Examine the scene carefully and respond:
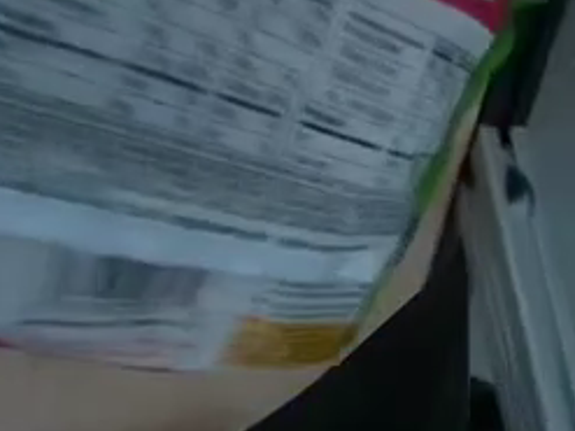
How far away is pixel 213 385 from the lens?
0.718ft

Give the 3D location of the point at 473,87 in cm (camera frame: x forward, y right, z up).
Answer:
(18.7, 4.7, 3.3)

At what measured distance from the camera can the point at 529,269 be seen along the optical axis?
19.2cm

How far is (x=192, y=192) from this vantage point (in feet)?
0.55

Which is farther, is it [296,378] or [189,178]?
[296,378]

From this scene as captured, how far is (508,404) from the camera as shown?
0.654 feet

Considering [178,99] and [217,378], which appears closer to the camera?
[178,99]

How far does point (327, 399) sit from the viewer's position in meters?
0.07

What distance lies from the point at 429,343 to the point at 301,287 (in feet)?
0.38

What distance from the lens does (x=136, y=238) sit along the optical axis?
6.66 inches

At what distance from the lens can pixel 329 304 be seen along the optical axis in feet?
0.67

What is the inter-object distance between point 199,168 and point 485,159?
3.24 inches

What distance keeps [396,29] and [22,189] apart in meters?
0.08

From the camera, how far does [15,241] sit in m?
0.16

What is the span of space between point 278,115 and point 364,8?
2.9cm

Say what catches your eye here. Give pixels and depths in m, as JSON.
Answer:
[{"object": "noodle packet", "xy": [77, 147], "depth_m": 0.152}]

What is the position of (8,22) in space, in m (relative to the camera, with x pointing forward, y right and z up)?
(0.136, -0.044, 0.032)

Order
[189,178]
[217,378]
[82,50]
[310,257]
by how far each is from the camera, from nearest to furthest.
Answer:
[82,50], [189,178], [310,257], [217,378]
